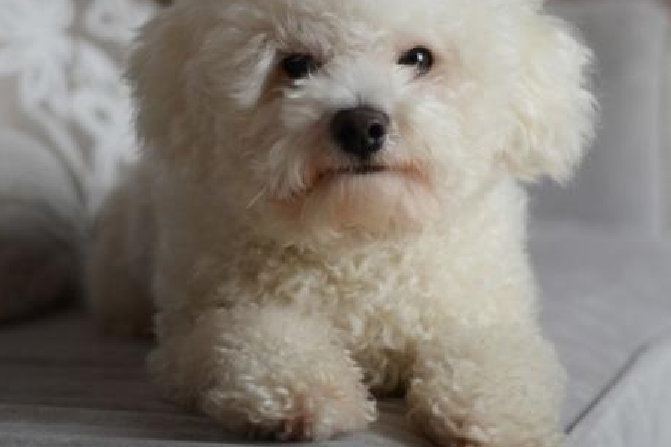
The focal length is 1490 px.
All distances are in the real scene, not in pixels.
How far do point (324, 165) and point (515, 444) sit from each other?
0.23 m

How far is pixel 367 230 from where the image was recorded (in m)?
1.07

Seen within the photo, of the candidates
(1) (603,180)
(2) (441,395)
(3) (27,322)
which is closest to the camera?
(2) (441,395)

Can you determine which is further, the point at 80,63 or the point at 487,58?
the point at 80,63

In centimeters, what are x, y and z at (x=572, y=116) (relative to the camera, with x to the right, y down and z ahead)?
(18, -8, 113)

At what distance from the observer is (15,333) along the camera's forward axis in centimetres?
144

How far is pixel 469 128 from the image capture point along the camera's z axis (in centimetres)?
107

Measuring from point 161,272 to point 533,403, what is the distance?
0.34m

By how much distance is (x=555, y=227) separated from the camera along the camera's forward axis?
188 centimetres

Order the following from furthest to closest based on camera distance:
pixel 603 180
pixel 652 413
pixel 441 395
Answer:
pixel 603 180
pixel 652 413
pixel 441 395

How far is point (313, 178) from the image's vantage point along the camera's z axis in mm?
1033

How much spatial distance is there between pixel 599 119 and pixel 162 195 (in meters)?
0.74

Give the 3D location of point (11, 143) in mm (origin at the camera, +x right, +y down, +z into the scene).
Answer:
(-330, -82, 1547)

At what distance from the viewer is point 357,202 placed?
3.38ft

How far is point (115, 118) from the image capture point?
165cm

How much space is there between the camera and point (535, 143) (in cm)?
112

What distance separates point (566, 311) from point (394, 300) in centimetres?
33

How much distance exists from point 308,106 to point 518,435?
264 millimetres

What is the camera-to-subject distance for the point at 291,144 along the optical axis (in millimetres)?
1020

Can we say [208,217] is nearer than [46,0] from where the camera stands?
Yes

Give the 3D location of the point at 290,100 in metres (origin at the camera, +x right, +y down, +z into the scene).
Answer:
(-0.03, -0.08, 1.03)

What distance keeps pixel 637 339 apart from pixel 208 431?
539 millimetres

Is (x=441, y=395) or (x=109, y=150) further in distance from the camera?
(x=109, y=150)
